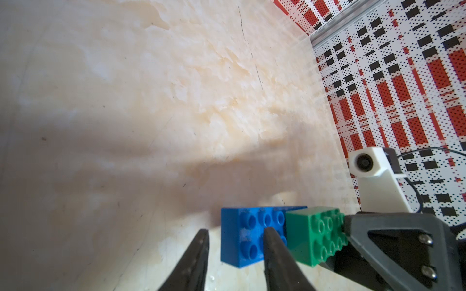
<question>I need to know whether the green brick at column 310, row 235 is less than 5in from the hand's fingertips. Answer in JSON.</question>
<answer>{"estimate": true}</answer>
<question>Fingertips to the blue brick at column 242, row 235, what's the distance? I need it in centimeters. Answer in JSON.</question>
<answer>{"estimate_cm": 0.8}</answer>
